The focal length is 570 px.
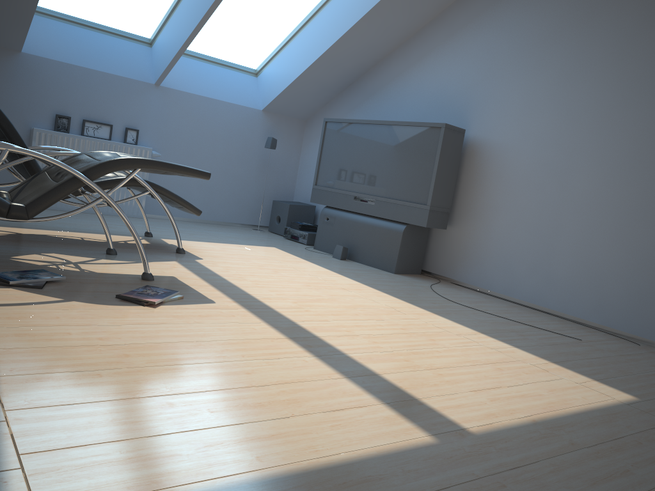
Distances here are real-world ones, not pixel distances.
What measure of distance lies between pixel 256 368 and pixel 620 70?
370 cm

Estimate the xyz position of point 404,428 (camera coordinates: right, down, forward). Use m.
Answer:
(0.25, 0.60, 1.87)

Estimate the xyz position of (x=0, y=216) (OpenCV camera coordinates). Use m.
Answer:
(-1.70, -0.15, 2.94)

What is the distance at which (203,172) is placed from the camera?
356 centimetres

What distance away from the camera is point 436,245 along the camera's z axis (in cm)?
561

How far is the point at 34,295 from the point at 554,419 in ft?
7.70

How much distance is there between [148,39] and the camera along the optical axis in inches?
255

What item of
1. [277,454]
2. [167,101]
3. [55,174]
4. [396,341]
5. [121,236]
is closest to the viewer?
[277,454]

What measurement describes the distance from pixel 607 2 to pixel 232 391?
13.9 ft

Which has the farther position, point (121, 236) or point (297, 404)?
point (121, 236)

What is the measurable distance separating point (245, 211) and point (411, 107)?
2.55 m

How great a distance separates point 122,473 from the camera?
134 cm

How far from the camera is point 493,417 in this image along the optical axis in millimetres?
2106

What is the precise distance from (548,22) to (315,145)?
3.33 m

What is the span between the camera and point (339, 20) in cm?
598

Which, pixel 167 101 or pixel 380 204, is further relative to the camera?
pixel 167 101

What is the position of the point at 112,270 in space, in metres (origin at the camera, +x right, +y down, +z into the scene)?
(-1.32, 0.16, 3.48)

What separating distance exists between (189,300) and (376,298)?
1457 millimetres

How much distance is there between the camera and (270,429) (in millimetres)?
1699

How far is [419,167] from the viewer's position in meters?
5.29

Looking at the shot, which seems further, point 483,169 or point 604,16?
point 483,169

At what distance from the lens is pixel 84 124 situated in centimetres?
594

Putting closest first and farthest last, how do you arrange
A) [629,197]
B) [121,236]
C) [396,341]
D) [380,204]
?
1. [396,341]
2. [629,197]
3. [121,236]
4. [380,204]
